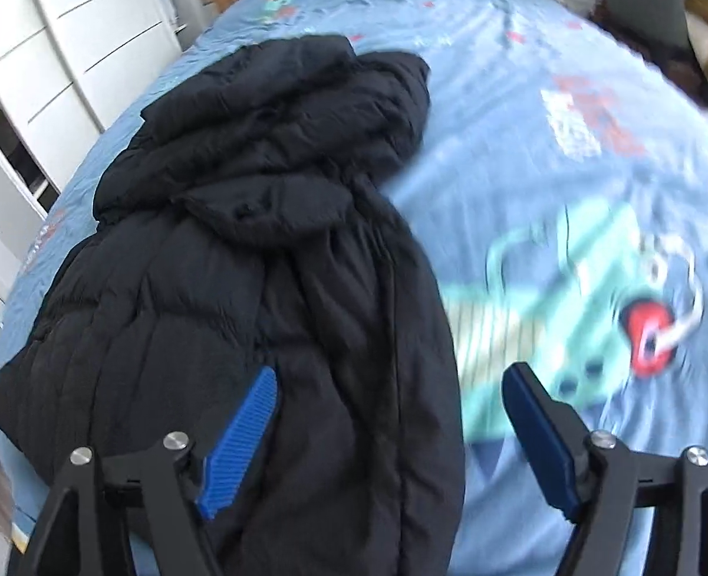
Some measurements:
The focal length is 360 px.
**Question:** What's the distance between the surface at (x=477, y=212) and the surface at (x=193, y=238) in cm?
**Answer:** ~25 cm

**Question:** From the camera's viewpoint, is the surface at (x=450, y=415) closer in than the surface at (x=459, y=81)? Return a boolean.
**Answer:** true

**Question:** So how far away from us is the surface at (x=379, y=38) in this picture in cm?
**Answer:** ~65 cm

**Question:** How far apart, point to point, are the surface at (x=459, y=81) and the surface at (x=595, y=457) in cm?
**Answer:** ~54 cm

**Question:** In three-dimensional space, how far apart are the surface at (x=379, y=38) and the surface at (x=450, y=415) in cm?
**Answer:** ~77 cm

**Question:** The surface at (x=193, y=238) vs the surface at (x=493, y=331): how much deeper into the scene is the first in cm?
**Answer:** ~5 cm

**Question:** How far into the scene is the surface at (x=477, y=212), counting from the camera in cm?
**Answer:** ~30 cm

